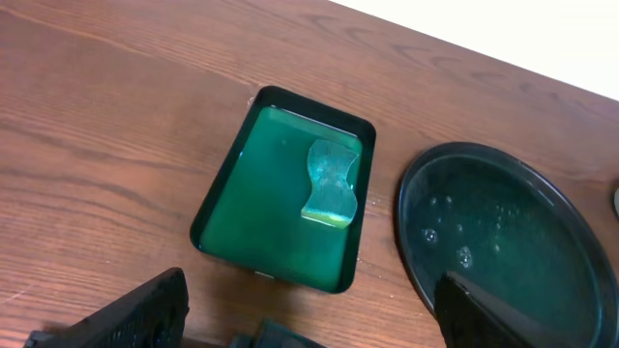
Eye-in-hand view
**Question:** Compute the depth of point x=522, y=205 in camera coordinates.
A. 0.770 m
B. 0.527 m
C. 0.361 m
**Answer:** B. 0.527 m

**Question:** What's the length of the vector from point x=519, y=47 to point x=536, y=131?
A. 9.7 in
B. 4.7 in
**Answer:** A. 9.7 in

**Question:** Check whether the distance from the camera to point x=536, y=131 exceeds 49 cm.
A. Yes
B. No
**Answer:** A. Yes

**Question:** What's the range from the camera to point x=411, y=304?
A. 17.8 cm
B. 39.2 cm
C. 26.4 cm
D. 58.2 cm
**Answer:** B. 39.2 cm

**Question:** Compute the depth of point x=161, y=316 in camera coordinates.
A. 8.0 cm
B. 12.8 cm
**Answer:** A. 8.0 cm

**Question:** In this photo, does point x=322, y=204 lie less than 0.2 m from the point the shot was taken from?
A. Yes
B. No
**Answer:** B. No

